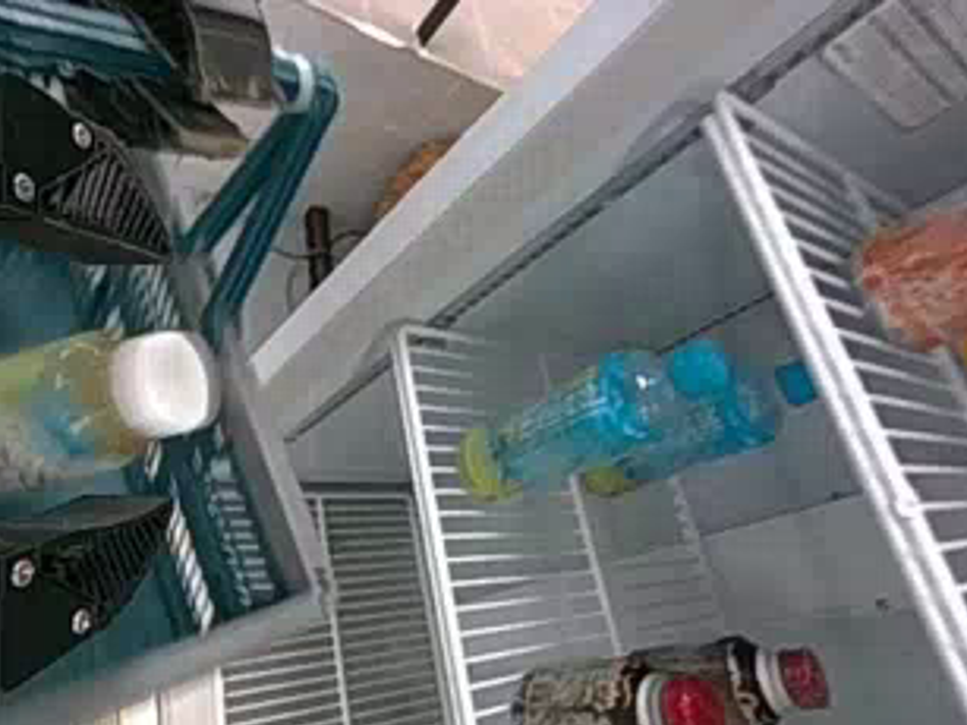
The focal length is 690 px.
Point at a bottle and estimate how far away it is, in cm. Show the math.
Pixel: (600, 707)
Edge pixels: (511, 707), (722, 707)
Span in the image = 722 - 511 = 211 px
Actual span ≈ 13.4 cm
Distance from the camera = focal length × actual span / span in the image = 690 × 13.4 / 211 = 43.8 cm
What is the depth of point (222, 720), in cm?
80.9
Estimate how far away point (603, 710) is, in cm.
40.4
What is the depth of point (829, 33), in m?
0.35
